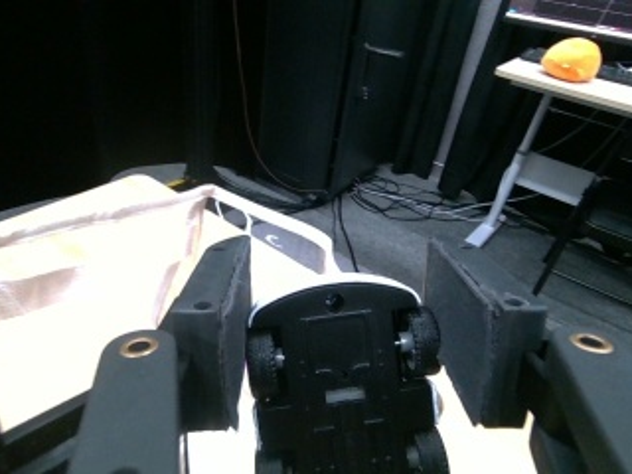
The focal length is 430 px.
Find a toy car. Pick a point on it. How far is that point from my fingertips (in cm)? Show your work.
Where the fingertips would meet: pixel (337, 261), depth ≈ 11.2 cm
Toy car: pixel (340, 380), depth ≈ 9.0 cm
Forward = object depth − fingertip depth = 9.0 − 11.2 = -2.2 cm
Right of the fingertips ≈ -0.1 cm
Down from the fingertips ≈ 2.4 cm
Distance = √(forward² + right² + down²) = √((-2.2)² + (-0.1)² + 2.4²) = 3.3 cm
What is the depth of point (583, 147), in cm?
168.1
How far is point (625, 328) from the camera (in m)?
1.434
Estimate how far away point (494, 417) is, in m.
0.076
